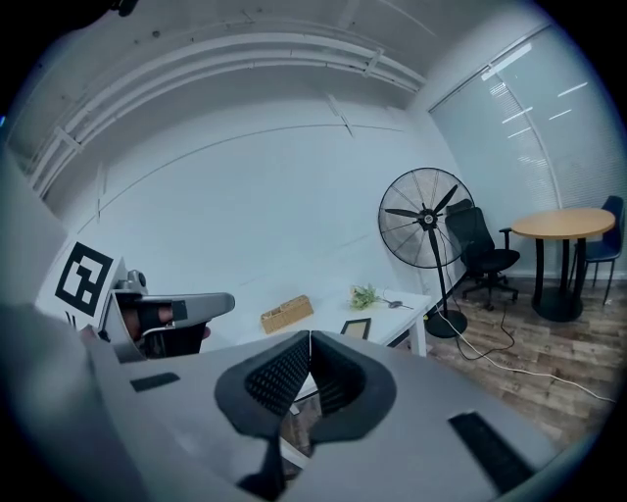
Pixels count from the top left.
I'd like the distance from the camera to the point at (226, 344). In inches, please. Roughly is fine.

31 inches

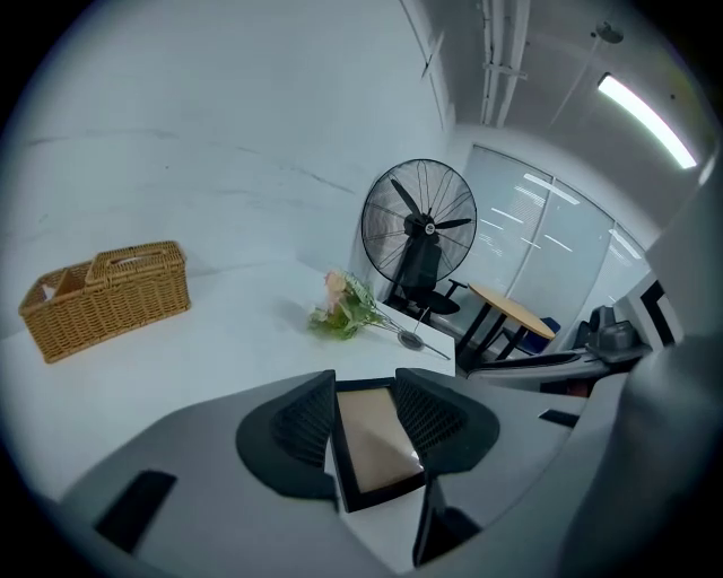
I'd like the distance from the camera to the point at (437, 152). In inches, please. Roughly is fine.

54 inches

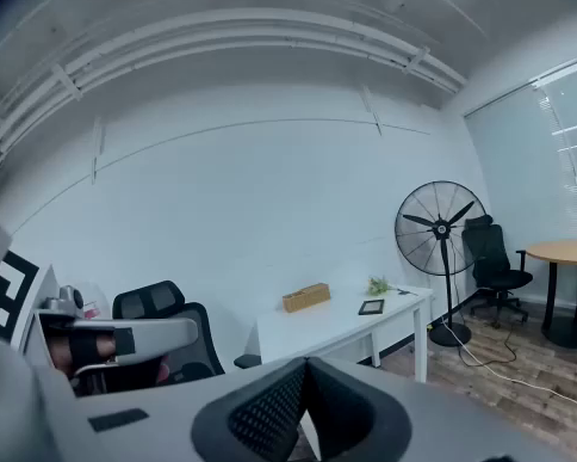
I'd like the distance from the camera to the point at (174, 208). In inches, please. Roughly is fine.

44 inches

